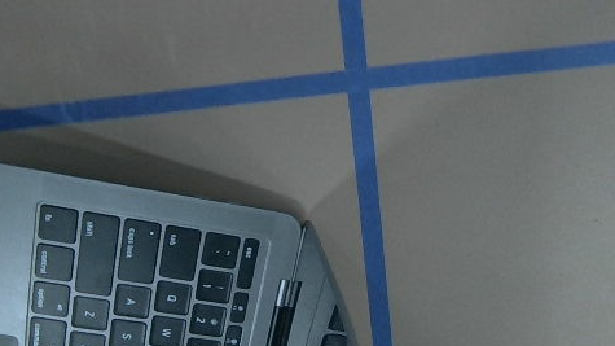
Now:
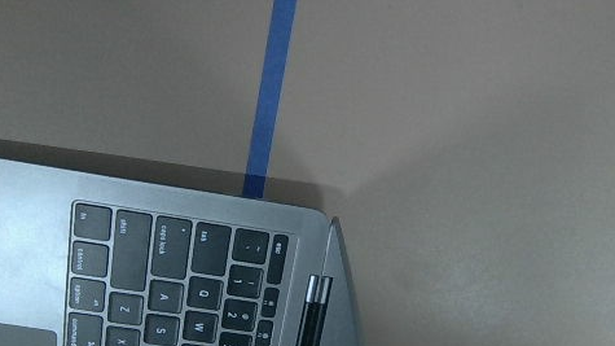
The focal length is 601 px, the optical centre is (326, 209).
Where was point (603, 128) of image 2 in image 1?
out of view
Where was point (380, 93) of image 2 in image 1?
[482, 341]
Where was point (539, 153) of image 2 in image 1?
out of view
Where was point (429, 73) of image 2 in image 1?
[523, 314]
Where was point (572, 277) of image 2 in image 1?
out of view
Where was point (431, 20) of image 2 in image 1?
[512, 271]
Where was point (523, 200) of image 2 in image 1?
out of view
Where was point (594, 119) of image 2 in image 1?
out of view
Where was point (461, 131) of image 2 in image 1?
out of view
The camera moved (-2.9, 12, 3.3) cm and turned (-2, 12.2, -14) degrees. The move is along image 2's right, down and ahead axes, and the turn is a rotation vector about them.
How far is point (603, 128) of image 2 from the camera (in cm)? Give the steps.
In image 1: out of view, so can't triangulate
Estimated depth: about 29.8 cm
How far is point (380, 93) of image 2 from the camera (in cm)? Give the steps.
In image 1: (482, 341)
Lens distortion: small
Corrected for the turn = (482, 341) rotated by (2, -12.2, 14) degrees = (319, 334)
Shift in y = 334 - 93 = 241 px
Pixels from centre = 334 - 209 = 125 px
Depth = (focal length * move down - pixels from centre * move ahead) / shift = (601 * 12 - 125 * 3.3) / 241 = (7212 - 412.5) / 241 = 6799.5 / 241 = 28.2 cm
